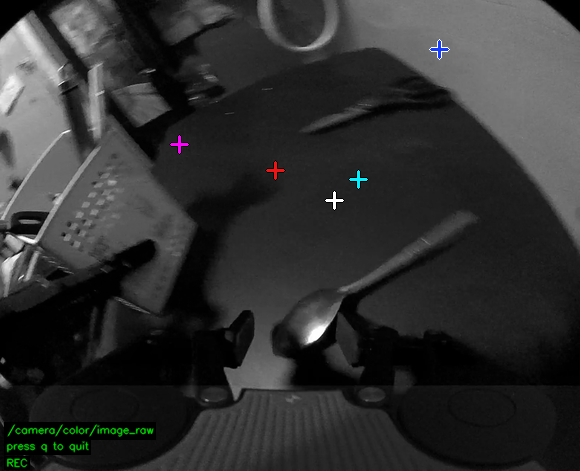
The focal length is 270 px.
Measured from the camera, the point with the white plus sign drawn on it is 9.5 inches away.
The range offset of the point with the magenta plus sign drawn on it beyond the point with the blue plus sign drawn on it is 9.7 inches.
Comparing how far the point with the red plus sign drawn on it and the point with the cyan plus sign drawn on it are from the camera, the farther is the point with the red plus sign drawn on it.
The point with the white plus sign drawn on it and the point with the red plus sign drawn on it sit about 3.6 inches from each other.
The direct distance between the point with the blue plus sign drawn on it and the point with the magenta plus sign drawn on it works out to 18.5 inches.
